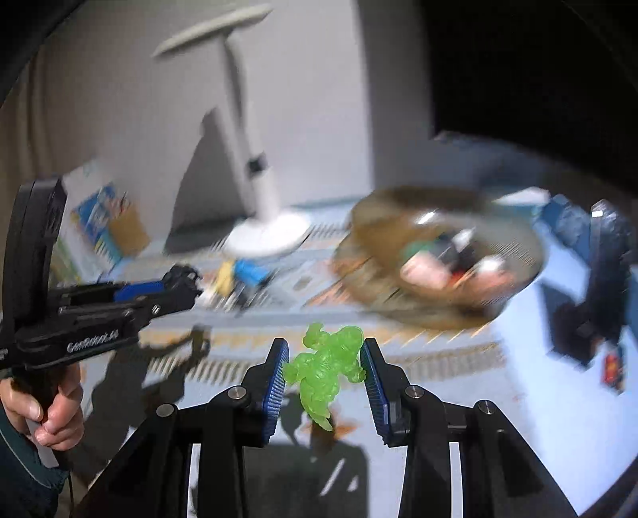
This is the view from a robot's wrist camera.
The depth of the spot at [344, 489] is 13.5cm.
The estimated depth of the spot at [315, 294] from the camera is 31.0cm.
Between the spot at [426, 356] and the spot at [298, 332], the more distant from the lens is the spot at [298, 332].
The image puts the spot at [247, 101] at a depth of 31.3cm.
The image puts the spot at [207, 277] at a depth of 37.7cm.
